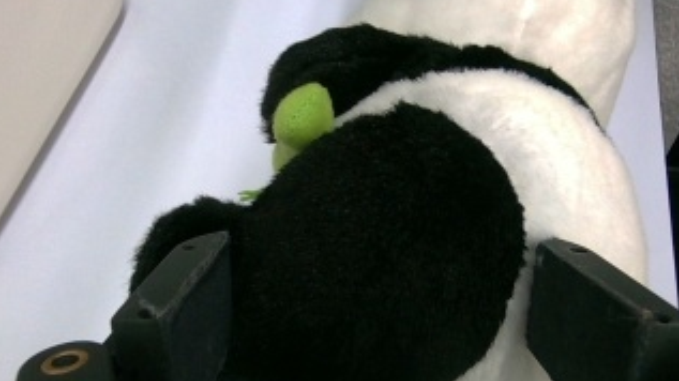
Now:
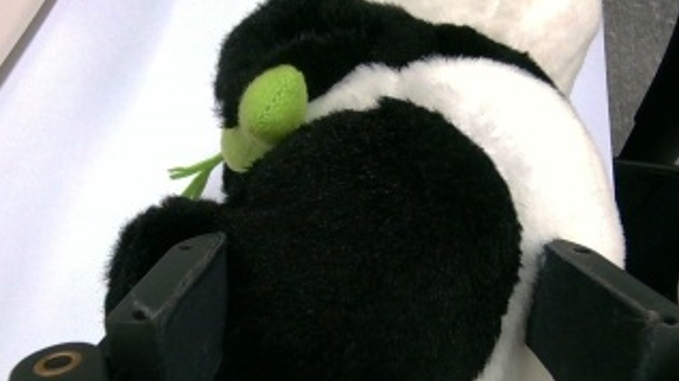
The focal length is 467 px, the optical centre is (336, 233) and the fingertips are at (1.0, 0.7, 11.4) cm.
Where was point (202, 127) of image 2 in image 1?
[258, 148]
